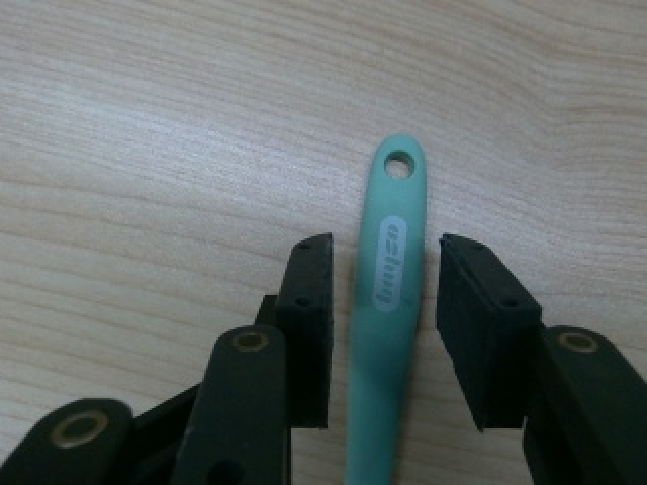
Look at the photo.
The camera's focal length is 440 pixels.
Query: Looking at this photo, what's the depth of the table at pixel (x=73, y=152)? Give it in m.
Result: 0.130 m
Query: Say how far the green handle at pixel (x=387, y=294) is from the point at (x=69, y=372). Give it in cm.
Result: 9.2 cm
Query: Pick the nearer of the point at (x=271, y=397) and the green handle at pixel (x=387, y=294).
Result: the point at (x=271, y=397)
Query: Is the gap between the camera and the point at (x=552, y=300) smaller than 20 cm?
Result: yes
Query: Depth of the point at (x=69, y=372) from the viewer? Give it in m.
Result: 0.128 m
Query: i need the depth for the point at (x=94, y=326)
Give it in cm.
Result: 12.8 cm
